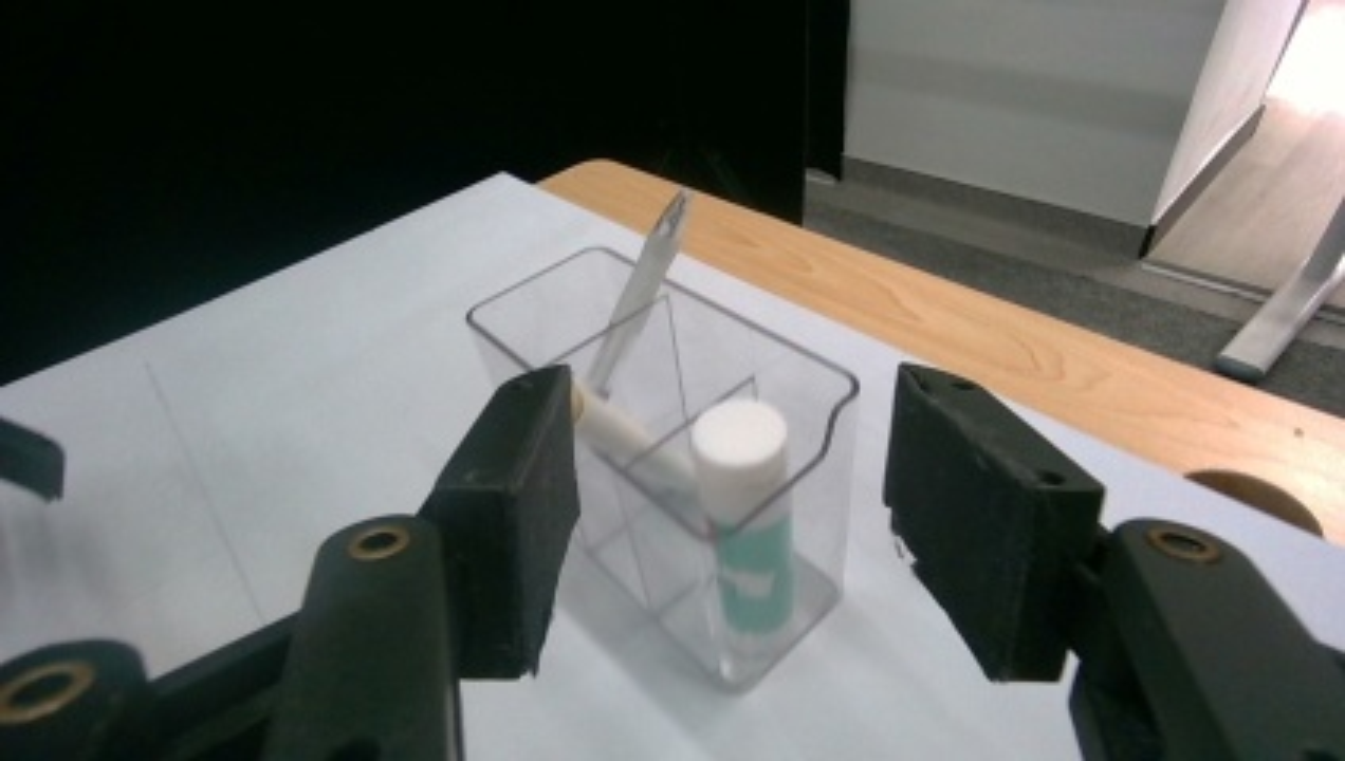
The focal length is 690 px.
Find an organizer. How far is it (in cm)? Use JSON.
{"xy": [734, 578], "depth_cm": 18.4}
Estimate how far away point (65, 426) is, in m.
0.393
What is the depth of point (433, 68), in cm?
114.4
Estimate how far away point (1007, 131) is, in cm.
146.8
